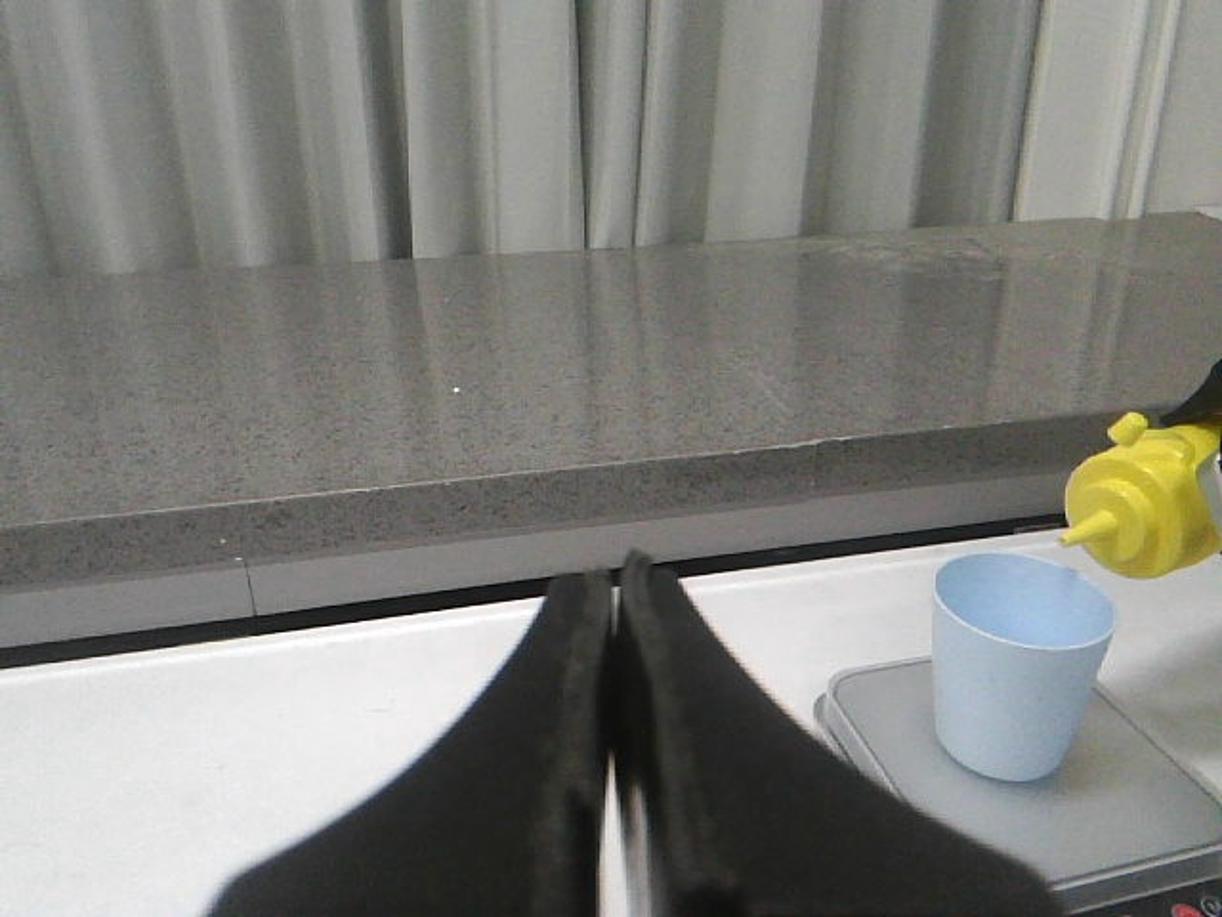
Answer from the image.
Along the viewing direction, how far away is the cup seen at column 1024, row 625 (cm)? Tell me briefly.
44.7 centimeters or so.
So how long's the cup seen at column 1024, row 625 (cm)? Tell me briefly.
Probably 10.0 centimeters.
